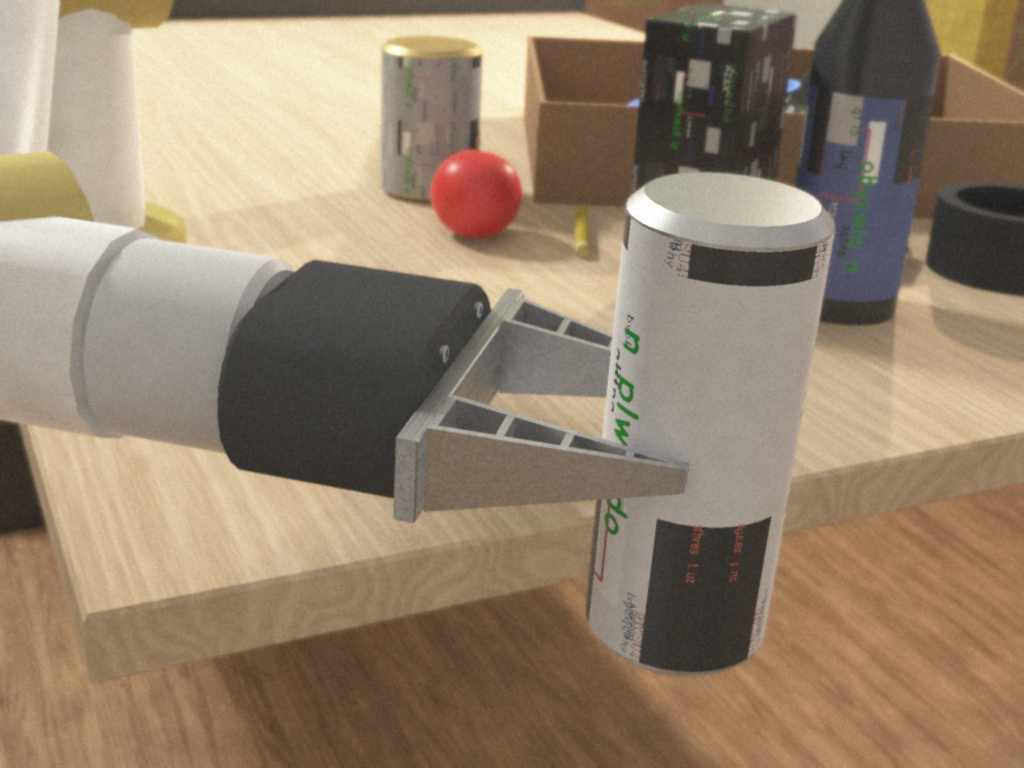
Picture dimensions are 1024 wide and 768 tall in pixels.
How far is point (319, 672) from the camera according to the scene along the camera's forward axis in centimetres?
158.1

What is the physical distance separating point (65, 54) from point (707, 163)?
35.6 centimetres

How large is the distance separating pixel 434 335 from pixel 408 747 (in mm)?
1192

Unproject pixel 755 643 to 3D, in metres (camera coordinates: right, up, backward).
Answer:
(0.069, -0.074, -0.374)

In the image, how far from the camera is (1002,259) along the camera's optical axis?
82.7 centimetres

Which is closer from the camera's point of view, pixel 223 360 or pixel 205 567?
pixel 223 360

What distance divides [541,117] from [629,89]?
0.313m

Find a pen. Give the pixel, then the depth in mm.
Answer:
(582, 231), 884 mm

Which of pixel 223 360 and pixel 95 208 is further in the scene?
pixel 95 208

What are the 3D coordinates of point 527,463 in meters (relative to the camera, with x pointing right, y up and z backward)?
(0.004, -0.020, -0.333)

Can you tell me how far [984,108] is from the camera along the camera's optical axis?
1.140m

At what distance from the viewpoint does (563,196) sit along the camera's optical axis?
973mm

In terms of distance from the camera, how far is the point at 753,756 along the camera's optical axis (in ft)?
4.845

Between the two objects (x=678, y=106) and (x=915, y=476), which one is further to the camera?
(x=678, y=106)

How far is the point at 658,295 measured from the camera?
0.326 metres

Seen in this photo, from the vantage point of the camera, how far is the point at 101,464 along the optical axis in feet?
1.866

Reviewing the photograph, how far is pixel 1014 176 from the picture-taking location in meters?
0.974

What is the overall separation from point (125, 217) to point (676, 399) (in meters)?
0.503
